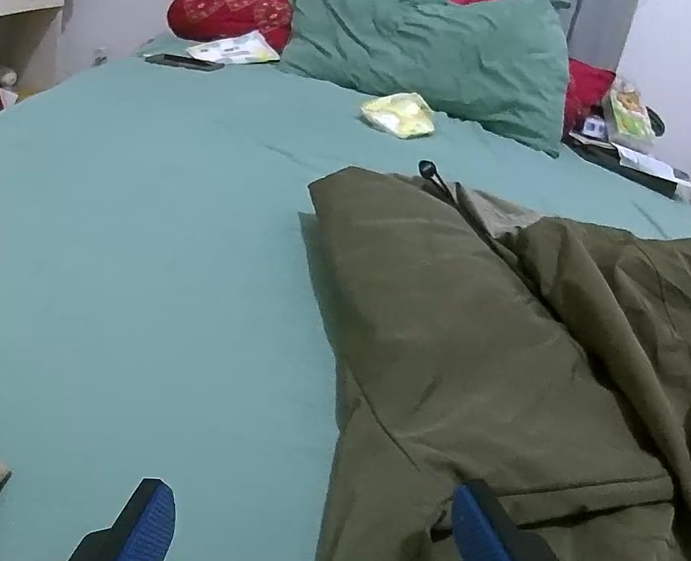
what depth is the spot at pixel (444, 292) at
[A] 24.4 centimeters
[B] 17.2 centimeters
A
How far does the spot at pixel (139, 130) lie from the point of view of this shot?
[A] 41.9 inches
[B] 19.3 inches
B
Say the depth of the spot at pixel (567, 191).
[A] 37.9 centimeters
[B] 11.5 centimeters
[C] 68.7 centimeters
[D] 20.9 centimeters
C
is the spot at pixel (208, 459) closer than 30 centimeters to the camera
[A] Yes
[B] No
A
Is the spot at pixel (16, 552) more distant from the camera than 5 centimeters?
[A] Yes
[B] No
A
